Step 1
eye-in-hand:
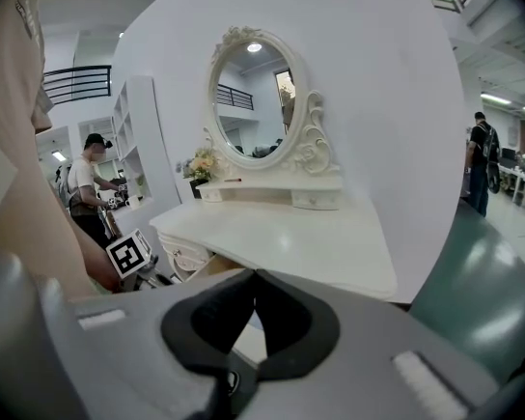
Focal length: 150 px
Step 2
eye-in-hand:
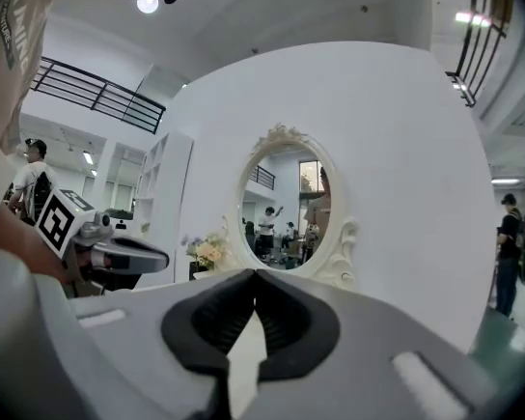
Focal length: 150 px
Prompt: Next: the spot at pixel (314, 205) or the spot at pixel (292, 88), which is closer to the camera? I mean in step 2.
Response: The spot at pixel (314, 205).

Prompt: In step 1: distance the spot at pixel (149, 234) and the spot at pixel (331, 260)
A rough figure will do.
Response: 1481mm.

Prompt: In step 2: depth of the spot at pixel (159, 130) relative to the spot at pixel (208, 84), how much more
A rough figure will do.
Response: 1324mm.

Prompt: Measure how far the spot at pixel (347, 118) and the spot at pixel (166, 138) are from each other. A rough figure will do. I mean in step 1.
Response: 1423mm.

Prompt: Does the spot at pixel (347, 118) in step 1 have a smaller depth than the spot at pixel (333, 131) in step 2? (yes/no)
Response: Yes.

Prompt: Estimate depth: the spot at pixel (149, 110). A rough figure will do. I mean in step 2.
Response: 2695mm.

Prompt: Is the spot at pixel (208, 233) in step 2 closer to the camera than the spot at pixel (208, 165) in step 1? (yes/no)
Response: No.

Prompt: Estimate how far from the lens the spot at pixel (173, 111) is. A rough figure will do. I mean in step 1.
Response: 902mm.

